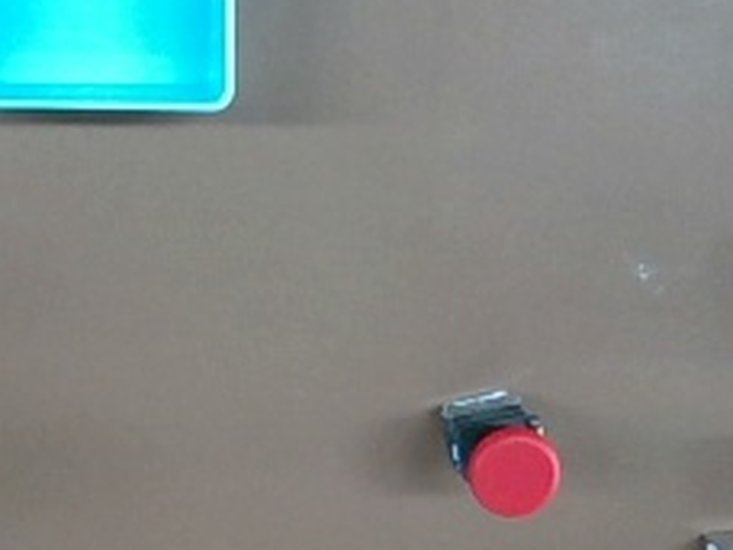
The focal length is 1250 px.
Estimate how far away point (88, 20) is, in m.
0.56
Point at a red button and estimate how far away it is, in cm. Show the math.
Location: (515, 464)
Edges: (481, 504), (545, 440)
Size in pixels = √((545 − 481)² + (504 − 440)²) = 91 px
Real size ≈ 3.8 cm
Distance from the camera = focal length × real size ÷ size in pixels = 1250 × 3.8 ÷ 91 = 52.2 cm
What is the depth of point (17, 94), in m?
0.55
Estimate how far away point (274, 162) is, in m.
0.57
